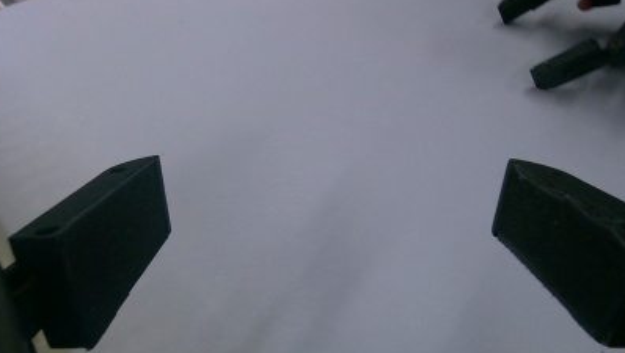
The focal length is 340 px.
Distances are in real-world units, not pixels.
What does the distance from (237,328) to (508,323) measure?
0.440 feet

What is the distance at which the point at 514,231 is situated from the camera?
8.0 centimetres

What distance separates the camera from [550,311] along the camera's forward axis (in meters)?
0.174

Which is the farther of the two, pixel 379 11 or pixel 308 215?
pixel 379 11

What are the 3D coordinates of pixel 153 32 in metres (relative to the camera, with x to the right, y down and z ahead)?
(-0.138, -0.125, 0.293)

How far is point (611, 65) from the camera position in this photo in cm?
29.0

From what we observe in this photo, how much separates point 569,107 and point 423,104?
11.5 cm

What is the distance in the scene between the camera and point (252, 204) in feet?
0.662

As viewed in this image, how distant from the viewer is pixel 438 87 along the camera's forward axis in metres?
0.263

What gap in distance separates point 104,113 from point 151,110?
0.107 ft

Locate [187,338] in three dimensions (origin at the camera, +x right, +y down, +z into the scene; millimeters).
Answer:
(-60, 77, 161)

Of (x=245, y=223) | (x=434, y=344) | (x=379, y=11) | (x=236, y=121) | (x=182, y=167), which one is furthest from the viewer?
(x=379, y=11)

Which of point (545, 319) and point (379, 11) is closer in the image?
point (545, 319)

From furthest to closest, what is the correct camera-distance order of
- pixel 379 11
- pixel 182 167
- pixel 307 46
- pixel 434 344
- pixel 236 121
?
pixel 379 11 → pixel 307 46 → pixel 236 121 → pixel 182 167 → pixel 434 344

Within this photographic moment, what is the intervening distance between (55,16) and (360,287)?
1.137 ft

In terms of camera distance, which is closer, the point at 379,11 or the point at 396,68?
the point at 396,68

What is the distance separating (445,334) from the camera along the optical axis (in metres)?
0.166

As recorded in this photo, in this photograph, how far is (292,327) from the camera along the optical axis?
0.541ft

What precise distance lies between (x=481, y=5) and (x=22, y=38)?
16.21 inches

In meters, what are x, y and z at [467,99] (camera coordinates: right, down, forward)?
(0.116, -0.058, 0.257)

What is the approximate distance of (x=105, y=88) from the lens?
9.90 inches

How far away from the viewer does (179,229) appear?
0.627ft

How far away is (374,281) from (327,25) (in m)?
0.225
